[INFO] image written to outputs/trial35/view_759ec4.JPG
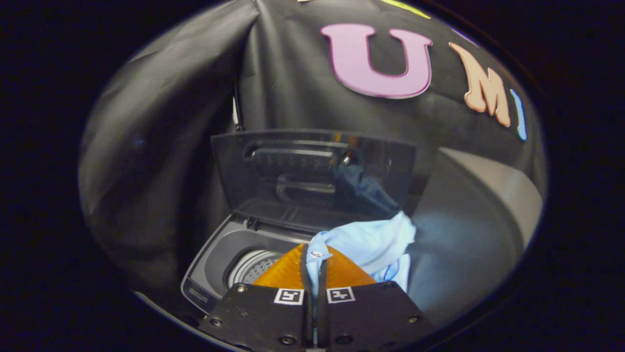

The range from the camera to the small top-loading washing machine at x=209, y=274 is 21.3 centimeters.
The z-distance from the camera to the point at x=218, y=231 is 29.6 centimeters.
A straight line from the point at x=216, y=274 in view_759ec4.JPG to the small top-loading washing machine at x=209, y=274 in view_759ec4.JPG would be 2.4 centimeters long.
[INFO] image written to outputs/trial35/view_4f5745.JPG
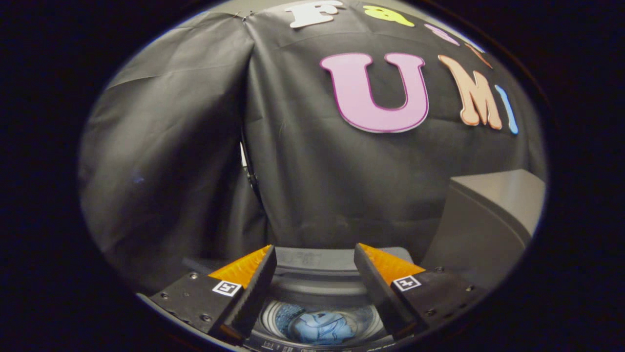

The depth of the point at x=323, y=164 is 30.4 centimeters.
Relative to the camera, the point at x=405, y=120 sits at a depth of 25.7 centimeters.
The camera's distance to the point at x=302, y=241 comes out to 38.0 centimeters.
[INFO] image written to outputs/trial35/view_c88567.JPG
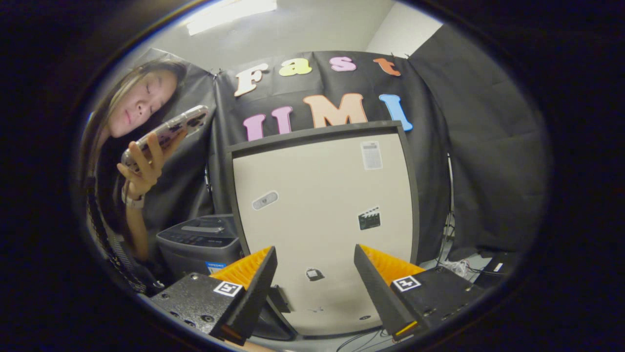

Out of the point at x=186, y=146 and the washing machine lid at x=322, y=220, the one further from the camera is the point at x=186, y=146.
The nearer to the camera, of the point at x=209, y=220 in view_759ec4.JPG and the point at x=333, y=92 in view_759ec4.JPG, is the point at x=333, y=92 in view_759ec4.JPG.
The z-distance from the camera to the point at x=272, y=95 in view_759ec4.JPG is 33.9 centimeters.
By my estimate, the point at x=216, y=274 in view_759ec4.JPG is 23.4 centimeters from the camera.
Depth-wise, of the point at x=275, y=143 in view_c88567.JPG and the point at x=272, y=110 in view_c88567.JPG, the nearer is the point at x=275, y=143 in view_c88567.JPG.
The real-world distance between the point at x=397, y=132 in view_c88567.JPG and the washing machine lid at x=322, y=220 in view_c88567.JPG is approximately 24.9 centimeters.
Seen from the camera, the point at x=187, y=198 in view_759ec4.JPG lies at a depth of 31.5 centimeters.
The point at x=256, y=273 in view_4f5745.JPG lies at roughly 8.9 centimeters from the camera.
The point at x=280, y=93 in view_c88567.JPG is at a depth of 76.0 centimeters.
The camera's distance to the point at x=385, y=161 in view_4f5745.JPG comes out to 27.9 centimeters.
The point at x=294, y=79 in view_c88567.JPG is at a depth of 76.9 centimeters.
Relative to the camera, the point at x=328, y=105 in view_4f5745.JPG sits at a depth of 27.2 centimeters.
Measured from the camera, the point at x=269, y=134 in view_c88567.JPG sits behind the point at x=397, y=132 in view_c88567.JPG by 46.9 centimeters.
